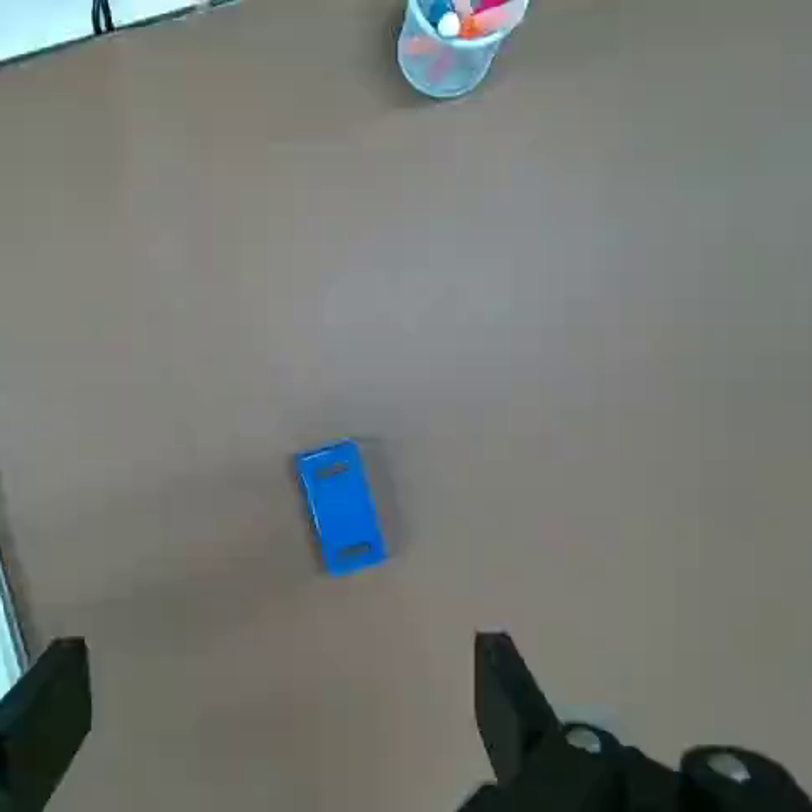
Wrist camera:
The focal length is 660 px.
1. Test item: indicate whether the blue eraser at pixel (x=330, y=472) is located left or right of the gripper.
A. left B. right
B
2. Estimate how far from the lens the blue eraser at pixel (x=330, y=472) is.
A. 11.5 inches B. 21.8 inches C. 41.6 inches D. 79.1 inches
B
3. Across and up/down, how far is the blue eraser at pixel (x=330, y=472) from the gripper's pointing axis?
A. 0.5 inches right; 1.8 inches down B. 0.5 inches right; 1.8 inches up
A
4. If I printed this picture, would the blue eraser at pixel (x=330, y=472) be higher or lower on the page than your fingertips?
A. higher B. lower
A
